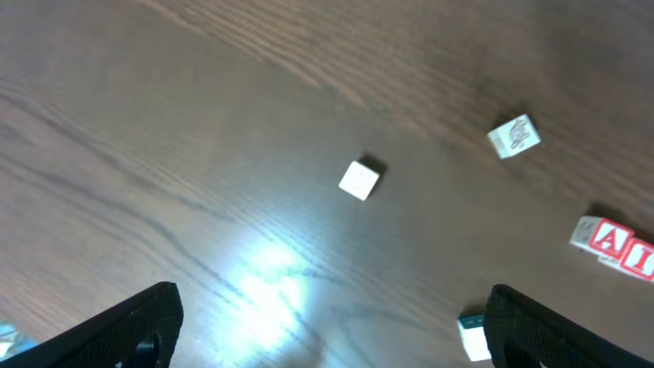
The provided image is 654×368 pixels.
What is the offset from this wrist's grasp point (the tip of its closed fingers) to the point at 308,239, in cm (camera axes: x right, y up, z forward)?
(-2.2, -2.8, 27.7)

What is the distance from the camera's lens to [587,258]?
32.9 centimetres

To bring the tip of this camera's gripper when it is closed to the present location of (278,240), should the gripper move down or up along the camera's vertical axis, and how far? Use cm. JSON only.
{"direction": "down", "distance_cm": 3.0}

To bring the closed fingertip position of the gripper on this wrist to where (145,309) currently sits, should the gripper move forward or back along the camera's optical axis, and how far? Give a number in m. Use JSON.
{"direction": "back", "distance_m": 0.017}

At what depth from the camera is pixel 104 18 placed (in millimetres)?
417

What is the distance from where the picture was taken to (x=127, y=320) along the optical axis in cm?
7.2

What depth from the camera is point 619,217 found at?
325 mm

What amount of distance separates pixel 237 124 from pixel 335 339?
26.9cm

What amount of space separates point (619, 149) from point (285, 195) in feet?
1.134

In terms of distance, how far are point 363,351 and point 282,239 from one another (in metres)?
0.151

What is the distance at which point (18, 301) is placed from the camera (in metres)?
0.429

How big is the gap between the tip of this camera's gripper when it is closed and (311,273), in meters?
0.285

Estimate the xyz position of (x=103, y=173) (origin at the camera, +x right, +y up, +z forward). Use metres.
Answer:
(-0.283, 0.014, 0.413)

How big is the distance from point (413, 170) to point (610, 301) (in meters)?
0.232

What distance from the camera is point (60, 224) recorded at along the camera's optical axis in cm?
42.1

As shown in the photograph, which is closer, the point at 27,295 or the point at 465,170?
the point at 465,170

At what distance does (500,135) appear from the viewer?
0.317 meters

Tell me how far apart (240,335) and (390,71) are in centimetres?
34.5

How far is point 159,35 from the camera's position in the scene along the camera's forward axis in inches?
15.93

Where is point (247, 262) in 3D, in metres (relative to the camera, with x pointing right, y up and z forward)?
(-0.094, -0.090, 0.383)

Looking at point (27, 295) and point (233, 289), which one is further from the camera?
point (27, 295)

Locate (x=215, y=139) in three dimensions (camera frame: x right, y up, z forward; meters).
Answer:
(-0.134, 0.053, 0.391)

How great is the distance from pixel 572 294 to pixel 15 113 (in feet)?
2.290

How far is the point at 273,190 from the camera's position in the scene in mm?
379
